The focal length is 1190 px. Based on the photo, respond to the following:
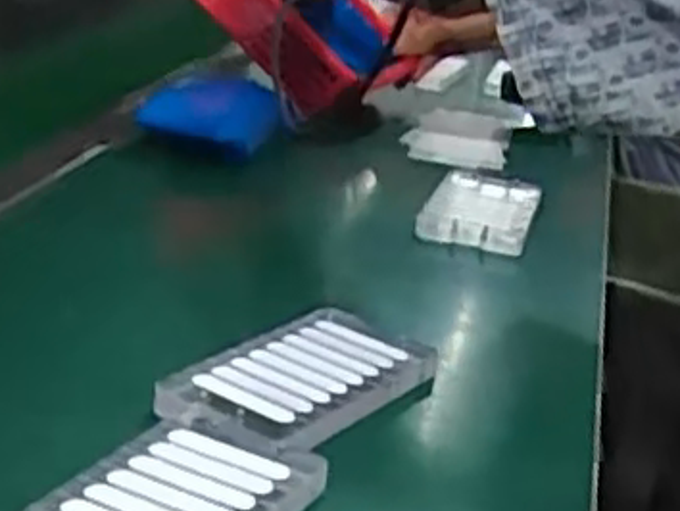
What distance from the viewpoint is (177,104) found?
864 millimetres

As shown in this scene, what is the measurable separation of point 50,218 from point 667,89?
1.154 ft

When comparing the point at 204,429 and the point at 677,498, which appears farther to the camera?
the point at 677,498

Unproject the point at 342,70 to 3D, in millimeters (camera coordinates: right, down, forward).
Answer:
(2, -144, 928)

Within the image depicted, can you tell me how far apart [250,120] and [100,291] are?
0.25m

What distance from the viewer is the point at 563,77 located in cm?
64.0

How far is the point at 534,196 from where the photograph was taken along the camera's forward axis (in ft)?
2.59

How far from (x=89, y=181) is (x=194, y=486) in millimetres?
354

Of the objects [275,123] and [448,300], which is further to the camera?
[275,123]

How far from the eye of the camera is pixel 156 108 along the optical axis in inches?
33.66

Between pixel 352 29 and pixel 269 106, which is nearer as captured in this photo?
pixel 269 106

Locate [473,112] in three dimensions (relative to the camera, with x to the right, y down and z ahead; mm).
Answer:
(115, -124, 1025)

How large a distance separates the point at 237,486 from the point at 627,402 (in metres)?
0.36

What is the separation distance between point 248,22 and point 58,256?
358mm

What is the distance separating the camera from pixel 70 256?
667 mm

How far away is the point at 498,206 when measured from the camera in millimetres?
769

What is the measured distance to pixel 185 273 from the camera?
0.68 m

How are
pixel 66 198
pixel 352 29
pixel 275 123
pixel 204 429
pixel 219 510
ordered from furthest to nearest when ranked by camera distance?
pixel 352 29, pixel 275 123, pixel 66 198, pixel 204 429, pixel 219 510

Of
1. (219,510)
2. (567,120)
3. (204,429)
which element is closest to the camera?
(219,510)

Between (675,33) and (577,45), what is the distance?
5.4 centimetres

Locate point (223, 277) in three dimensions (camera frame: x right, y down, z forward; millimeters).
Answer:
(-65, 12, 688)

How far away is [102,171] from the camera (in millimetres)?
761

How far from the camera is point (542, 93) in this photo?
63.9cm
